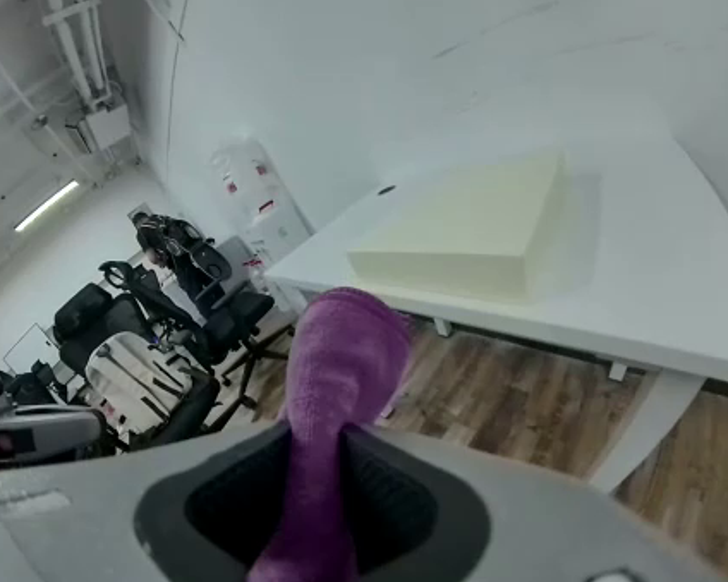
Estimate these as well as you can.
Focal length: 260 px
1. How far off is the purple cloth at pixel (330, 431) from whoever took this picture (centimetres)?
9.3 centimetres
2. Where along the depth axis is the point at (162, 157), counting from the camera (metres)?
2.800 metres
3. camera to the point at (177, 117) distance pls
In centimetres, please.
176.8 centimetres
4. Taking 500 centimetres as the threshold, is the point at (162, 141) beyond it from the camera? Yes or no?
no
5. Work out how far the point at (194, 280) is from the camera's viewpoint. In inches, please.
77.3 inches
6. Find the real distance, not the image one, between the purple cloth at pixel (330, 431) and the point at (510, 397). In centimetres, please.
106.1 centimetres
